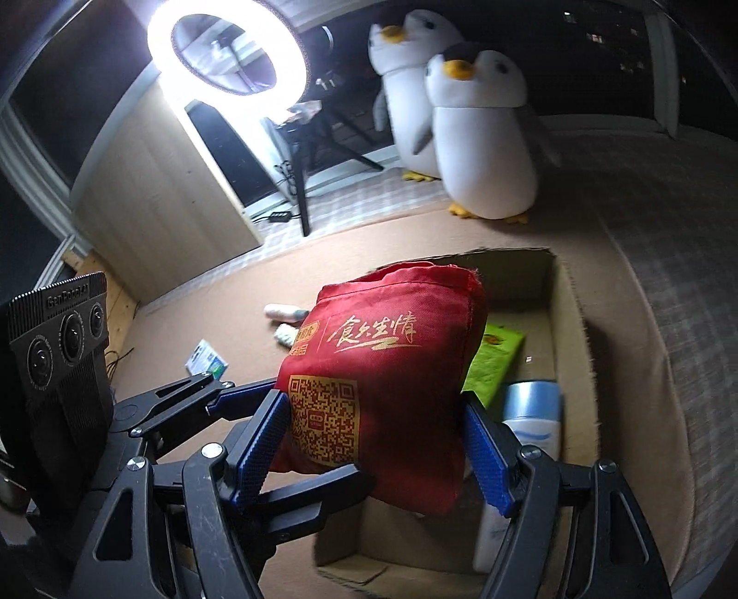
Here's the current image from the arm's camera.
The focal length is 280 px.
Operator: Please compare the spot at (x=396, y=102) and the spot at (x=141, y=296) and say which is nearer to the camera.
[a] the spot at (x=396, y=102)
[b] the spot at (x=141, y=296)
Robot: [a] the spot at (x=396, y=102)
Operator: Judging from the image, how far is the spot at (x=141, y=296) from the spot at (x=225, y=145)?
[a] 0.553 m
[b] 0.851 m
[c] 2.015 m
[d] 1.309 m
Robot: [a] 0.553 m
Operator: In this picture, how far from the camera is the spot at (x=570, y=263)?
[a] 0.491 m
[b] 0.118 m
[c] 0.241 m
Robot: [c] 0.241 m
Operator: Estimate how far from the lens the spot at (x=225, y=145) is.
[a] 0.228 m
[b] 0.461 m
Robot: [b] 0.461 m
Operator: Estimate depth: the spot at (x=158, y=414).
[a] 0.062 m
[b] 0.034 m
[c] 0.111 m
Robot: [c] 0.111 m
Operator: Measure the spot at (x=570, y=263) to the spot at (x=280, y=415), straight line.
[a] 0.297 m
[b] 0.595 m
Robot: [a] 0.297 m
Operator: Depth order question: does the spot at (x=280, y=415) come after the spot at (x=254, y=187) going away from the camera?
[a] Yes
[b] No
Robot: [b] No
